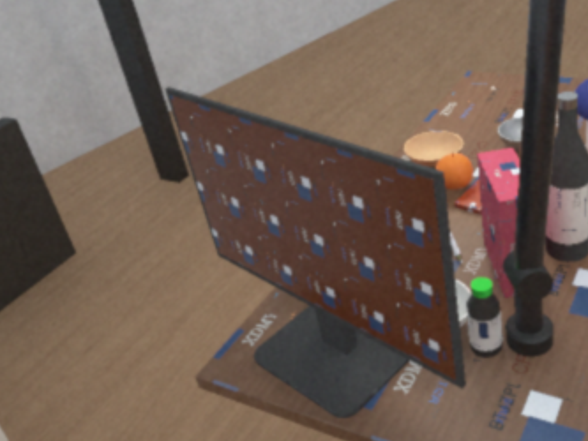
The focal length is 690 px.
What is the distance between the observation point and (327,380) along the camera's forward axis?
1.048 m

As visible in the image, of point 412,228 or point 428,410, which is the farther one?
point 428,410

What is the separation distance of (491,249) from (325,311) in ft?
1.083

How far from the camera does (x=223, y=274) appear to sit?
266.3 centimetres

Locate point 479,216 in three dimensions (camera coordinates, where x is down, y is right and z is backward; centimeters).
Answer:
(-0.7, 36.4, -131.9)

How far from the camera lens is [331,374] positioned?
41.55 inches

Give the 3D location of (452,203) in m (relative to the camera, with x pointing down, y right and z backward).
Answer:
(-0.032, 0.324, -1.372)

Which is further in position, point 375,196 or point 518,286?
point 518,286

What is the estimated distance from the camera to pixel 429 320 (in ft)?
2.772

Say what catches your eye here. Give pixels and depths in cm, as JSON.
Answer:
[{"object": "bottle", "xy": [569, 187], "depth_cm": 107.1}, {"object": "bowl", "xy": [433, 147], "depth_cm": 155.9}, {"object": "monitor", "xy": [329, 249], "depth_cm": 93.7}]

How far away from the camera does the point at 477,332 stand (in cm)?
100.3

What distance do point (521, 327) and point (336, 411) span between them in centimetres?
29.6

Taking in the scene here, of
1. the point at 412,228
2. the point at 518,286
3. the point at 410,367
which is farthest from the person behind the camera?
the point at 410,367

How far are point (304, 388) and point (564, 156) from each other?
54.1cm

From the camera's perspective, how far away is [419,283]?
0.821 metres

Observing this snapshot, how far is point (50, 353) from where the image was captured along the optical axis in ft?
8.194

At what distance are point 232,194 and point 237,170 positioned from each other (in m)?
0.064

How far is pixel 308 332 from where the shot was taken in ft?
3.746
